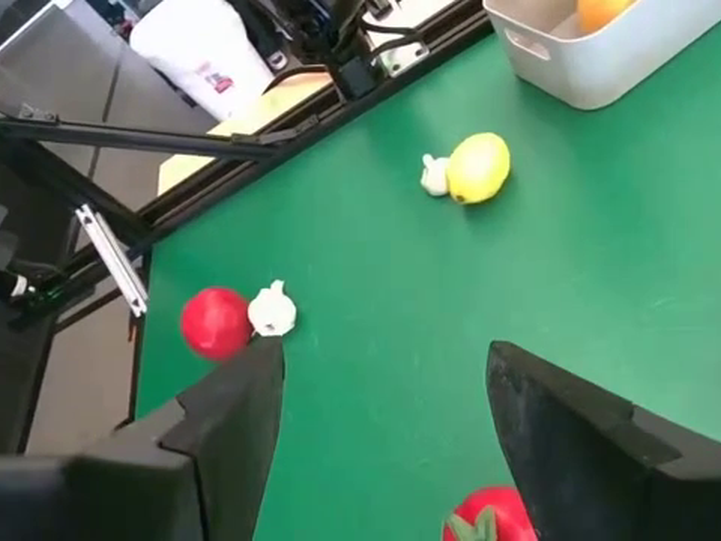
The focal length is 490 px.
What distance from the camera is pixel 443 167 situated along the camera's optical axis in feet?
1.454

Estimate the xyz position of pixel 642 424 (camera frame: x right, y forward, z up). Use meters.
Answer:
(0.040, 0.069, -0.022)

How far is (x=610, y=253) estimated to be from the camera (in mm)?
353

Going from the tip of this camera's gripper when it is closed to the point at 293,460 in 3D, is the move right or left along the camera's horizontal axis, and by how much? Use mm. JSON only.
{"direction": "left", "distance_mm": 61}

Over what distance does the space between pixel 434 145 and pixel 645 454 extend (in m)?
0.463

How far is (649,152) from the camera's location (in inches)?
14.89

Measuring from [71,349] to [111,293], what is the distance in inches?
12.38

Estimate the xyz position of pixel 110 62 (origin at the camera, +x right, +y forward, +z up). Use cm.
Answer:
(-197.7, 375.7, 164.4)

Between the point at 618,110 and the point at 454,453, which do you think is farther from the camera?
the point at 618,110

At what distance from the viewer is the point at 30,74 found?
4.494 metres

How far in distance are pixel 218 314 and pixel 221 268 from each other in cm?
13.2

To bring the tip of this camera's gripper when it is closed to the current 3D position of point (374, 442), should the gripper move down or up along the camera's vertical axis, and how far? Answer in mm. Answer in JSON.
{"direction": "down", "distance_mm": 110}

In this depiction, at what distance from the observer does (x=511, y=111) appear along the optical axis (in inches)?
18.46

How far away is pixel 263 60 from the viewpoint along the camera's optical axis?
94.46 inches

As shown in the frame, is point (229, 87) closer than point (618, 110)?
No

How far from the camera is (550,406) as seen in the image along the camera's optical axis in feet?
0.265

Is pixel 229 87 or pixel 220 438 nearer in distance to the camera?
pixel 220 438

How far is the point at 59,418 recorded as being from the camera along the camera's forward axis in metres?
2.003

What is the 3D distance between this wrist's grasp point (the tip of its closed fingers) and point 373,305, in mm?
322

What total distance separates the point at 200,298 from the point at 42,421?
2.115 m

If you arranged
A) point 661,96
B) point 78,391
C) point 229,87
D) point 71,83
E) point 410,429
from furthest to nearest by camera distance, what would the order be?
1. point 71,83
2. point 229,87
3. point 78,391
4. point 661,96
5. point 410,429

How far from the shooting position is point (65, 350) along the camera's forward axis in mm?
2256

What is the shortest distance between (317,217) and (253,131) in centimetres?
24.2

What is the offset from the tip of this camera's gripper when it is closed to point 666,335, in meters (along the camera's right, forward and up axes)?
(0.184, 0.200, -0.022)

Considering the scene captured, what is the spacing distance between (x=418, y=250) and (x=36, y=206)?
3.082 metres

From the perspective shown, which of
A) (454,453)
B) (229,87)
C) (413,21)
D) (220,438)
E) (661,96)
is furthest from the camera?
(229,87)

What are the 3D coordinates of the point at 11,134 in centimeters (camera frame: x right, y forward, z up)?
(-37.8, 51.0, 14.7)
